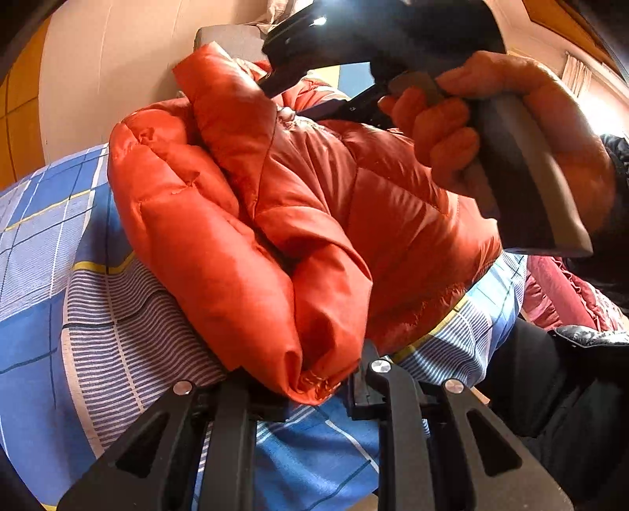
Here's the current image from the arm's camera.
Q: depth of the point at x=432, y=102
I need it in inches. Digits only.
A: 3.4
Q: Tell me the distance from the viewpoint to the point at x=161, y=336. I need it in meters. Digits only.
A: 0.111
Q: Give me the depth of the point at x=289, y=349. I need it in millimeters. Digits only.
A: 69
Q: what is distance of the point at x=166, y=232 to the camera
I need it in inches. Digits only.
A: 2.9
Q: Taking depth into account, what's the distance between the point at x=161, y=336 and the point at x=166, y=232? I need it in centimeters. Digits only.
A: 7.1
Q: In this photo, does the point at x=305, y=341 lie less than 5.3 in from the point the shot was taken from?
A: yes
